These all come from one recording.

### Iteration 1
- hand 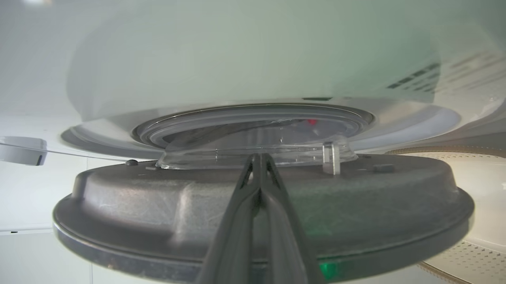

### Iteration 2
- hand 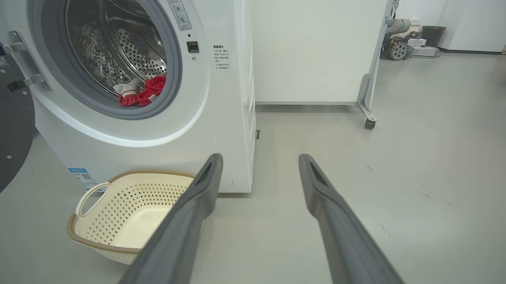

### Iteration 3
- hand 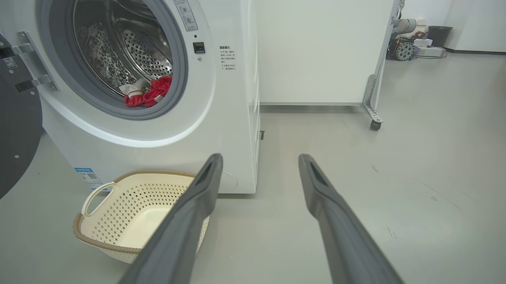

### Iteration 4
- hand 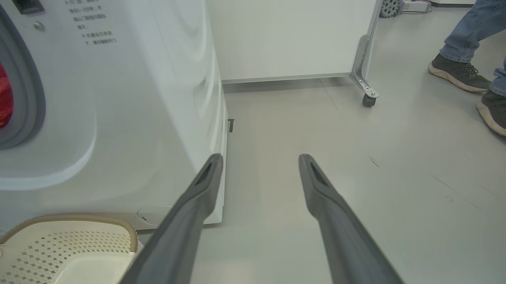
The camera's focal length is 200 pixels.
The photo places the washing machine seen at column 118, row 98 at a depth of 21.2 cm.
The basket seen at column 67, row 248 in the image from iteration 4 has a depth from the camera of 41.3 cm.
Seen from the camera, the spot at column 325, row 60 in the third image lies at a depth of 92.8 cm.
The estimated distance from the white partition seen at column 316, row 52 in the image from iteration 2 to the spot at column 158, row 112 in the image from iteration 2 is 79.2 cm.
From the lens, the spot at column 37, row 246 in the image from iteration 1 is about 67.5 cm away.
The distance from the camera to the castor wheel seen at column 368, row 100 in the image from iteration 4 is 75.2 cm.
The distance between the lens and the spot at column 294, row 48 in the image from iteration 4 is 75.8 cm.
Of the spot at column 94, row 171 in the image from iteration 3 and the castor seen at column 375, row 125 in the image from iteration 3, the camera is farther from the castor seen at column 375, row 125 in the image from iteration 3.
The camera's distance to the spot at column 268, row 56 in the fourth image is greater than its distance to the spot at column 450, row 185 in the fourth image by 27.4 cm.
